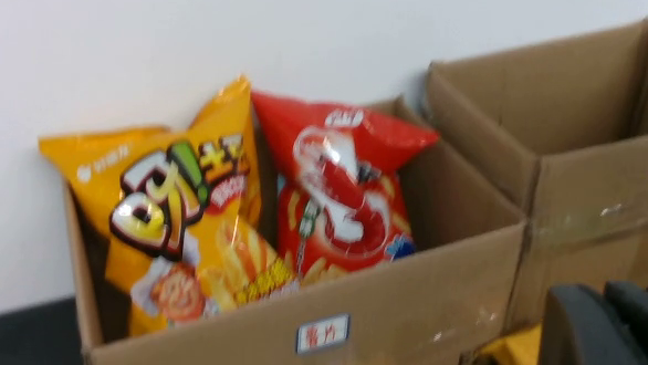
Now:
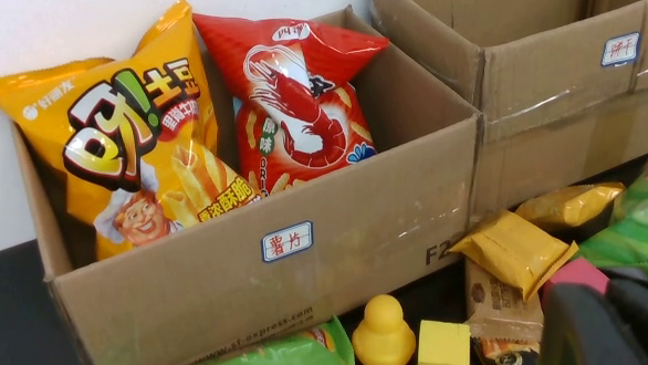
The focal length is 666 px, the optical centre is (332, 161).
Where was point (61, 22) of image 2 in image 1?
[124, 88]
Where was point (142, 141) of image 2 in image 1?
[188, 212]
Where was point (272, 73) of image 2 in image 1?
[321, 156]
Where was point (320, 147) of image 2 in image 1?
[360, 236]
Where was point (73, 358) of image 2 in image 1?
out of view
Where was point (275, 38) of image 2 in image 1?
[328, 122]
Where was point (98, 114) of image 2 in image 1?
[150, 181]
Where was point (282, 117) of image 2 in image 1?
[326, 202]
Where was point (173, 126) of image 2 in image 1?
[221, 201]
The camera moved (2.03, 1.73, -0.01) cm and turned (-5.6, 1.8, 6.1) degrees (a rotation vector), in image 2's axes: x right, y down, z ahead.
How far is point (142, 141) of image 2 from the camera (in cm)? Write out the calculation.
Match in image 1: (188, 212)
Lens distortion: small
With the camera's turn undone = (188, 212) rotated by (5.6, -1.8, -6.1) degrees = (169, 163)
Disparity in x = 169 - 142 = 27 px
Pixels from centre = 169 - 332 = -163 px
Depth = (focal length × move right - pixels from centre × move ahead) / disparity = (666 × 2.03 - (-163) × (-0.01)) / 27 = (1351.98 - 1.63) / 27 = 1350.35 / 27 = 50.0 cm
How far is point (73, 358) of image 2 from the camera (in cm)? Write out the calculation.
Match in image 1: out of view, so can't triangulate
Estimated depth ≈ 51.8 cm
